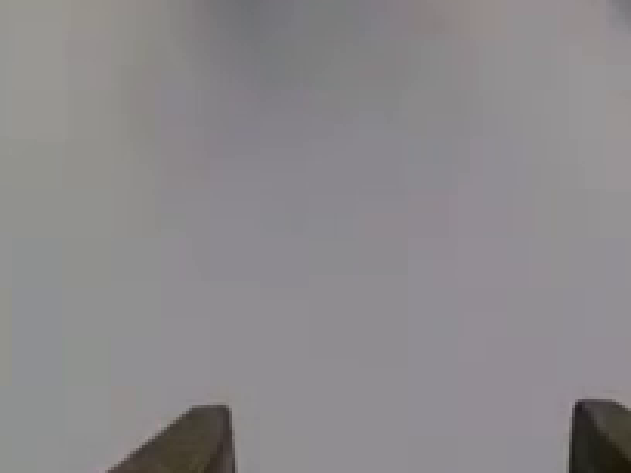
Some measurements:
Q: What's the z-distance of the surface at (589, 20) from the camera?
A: around 49.1cm
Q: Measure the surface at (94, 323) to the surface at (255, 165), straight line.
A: around 9.6cm
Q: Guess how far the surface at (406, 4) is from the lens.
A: around 47.3cm
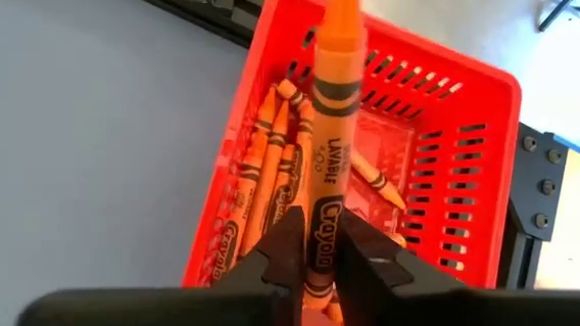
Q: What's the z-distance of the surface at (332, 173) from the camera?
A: around 7.5cm
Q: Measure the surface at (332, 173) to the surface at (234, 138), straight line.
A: around 5.1cm
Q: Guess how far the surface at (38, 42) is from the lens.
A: around 14.7cm
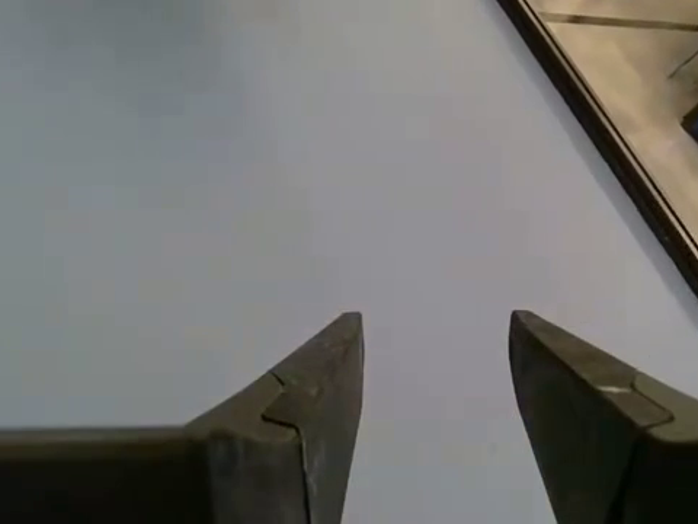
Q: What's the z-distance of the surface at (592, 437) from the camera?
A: around 6.8cm
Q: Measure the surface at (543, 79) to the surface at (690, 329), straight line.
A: around 25.6cm
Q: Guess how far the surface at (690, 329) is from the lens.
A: around 33.5cm
